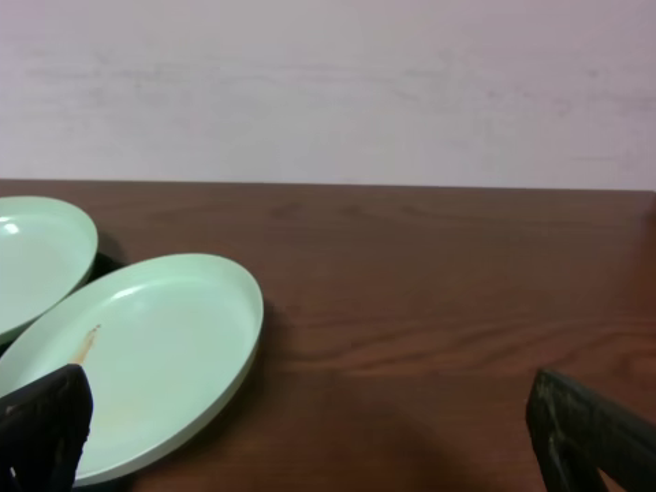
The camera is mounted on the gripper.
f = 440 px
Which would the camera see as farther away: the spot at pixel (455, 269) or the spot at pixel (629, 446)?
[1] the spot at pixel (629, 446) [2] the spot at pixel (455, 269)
[2] the spot at pixel (455, 269)
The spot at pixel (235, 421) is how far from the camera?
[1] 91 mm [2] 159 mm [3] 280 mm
[3] 280 mm
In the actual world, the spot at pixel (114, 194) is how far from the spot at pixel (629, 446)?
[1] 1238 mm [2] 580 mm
[2] 580 mm
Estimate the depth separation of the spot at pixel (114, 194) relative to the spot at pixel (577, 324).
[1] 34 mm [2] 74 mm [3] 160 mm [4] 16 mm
[3] 160 mm
